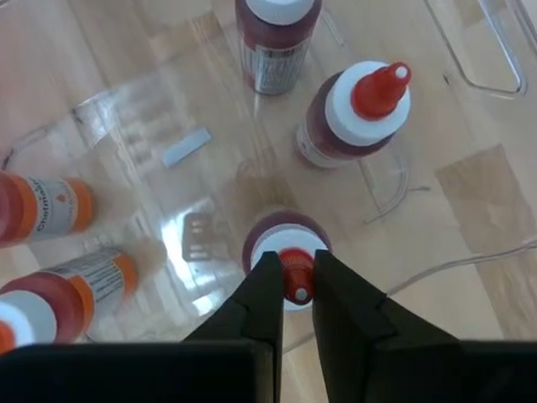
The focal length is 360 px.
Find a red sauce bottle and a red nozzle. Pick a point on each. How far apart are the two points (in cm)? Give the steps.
Red sauce bottle: at (357, 115), depth ≈ 12.5 cm
Red nozzle: at (379, 90), depth ≈ 11.3 cm
Offset across the image ≈ 0.7 cm
Depth offset = 12.5 − 11.3 = 1.2 cm
Total distance = √(offset across the image² + depth offset²) = √(0.7² + 1.2²) = 1.4 cm
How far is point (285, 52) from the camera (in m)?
0.16
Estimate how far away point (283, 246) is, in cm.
11.8
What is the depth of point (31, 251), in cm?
22.2
